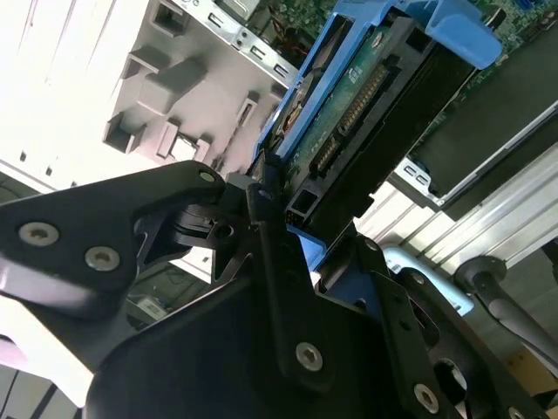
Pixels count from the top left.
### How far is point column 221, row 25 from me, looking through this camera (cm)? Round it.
25 centimeters.

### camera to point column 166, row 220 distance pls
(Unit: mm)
104 millimeters.

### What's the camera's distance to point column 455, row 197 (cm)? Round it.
32 centimeters.

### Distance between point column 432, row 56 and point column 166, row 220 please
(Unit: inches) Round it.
4 inches.

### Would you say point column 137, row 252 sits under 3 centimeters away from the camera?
No.

